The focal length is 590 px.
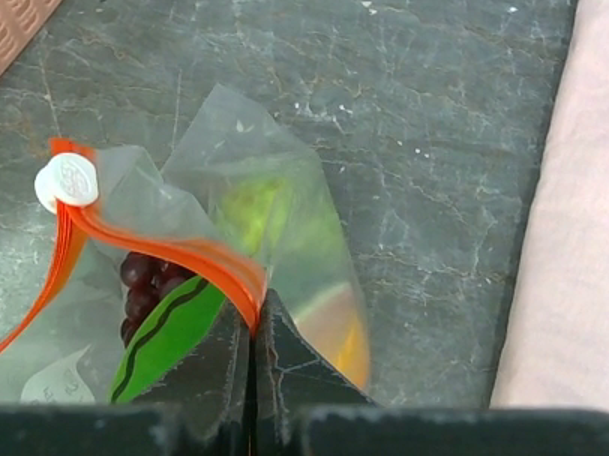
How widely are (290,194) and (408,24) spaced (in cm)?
15.1

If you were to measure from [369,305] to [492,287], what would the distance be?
0.290 feet

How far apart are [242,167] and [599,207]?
237 millimetres

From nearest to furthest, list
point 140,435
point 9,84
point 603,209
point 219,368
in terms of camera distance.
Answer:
point 140,435, point 219,368, point 9,84, point 603,209

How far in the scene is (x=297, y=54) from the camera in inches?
15.95

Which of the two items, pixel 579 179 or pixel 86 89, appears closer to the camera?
pixel 86 89

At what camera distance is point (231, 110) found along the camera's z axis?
0.391 meters

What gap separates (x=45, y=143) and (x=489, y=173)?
0.303 m

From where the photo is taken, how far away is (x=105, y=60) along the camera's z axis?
1.244 ft

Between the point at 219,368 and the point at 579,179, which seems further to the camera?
the point at 579,179

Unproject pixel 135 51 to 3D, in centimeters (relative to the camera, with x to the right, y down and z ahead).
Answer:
(-11.3, -11.8, 38.4)

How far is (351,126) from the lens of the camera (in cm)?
40.7

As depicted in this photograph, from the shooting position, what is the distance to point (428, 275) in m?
0.406

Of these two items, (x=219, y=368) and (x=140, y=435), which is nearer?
(x=140, y=435)

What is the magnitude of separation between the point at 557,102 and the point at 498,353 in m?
0.180

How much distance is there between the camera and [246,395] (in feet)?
0.286

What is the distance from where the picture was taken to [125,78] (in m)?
0.380

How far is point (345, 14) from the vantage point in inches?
16.33

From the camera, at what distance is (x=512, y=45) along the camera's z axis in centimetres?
43.7

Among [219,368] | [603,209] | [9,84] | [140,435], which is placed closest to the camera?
[140,435]

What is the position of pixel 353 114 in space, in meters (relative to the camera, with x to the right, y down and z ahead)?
(0.033, -0.078, 0.408)

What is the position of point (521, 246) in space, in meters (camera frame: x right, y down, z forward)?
(0.151, 0.013, 0.421)

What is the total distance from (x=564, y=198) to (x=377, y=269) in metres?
0.134
